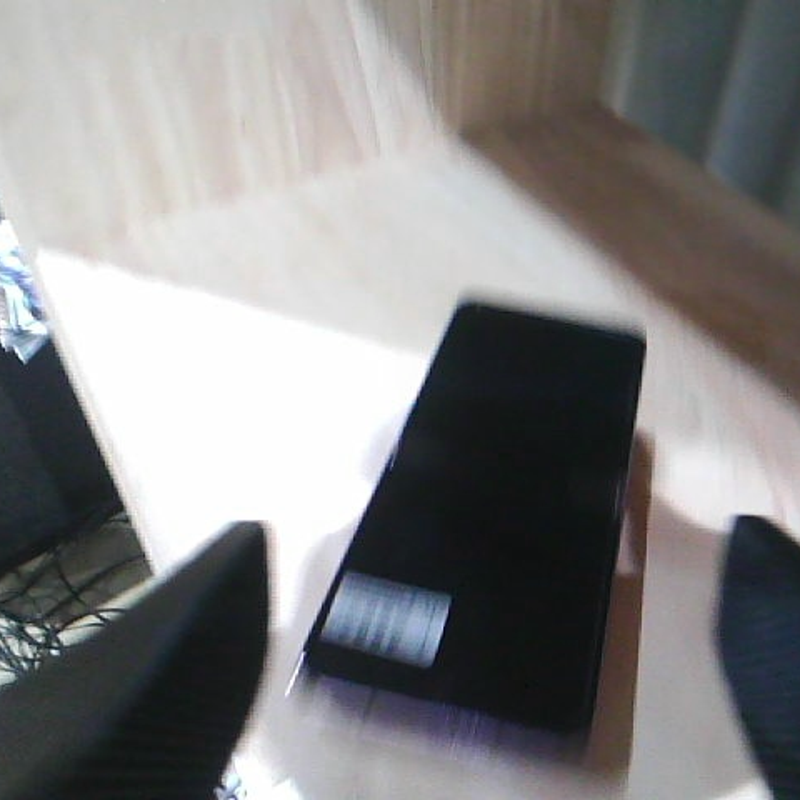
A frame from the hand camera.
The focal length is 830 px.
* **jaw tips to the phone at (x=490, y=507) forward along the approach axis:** 12 centimeters.
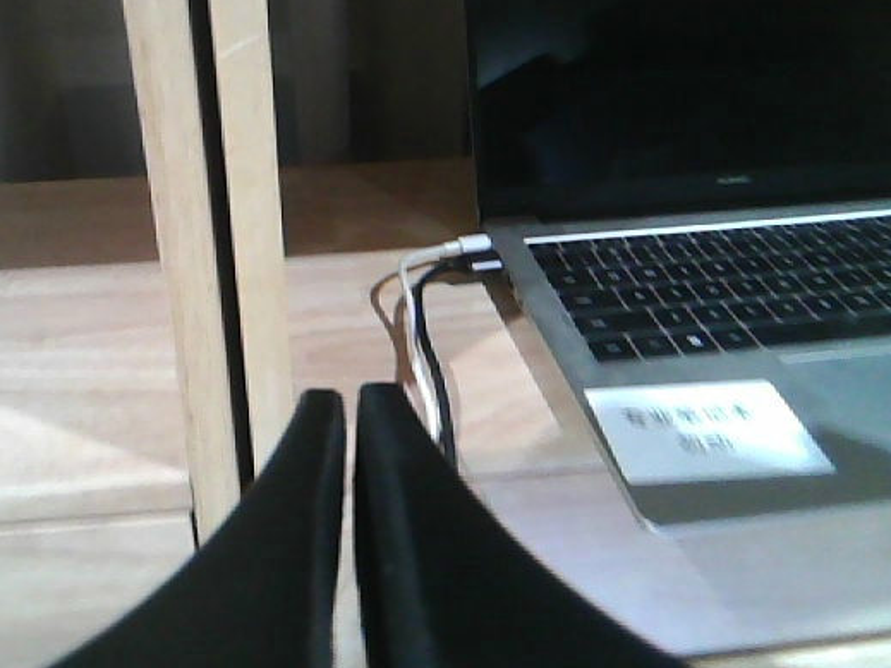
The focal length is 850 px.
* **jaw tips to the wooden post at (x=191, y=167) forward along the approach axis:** 17 centimeters.
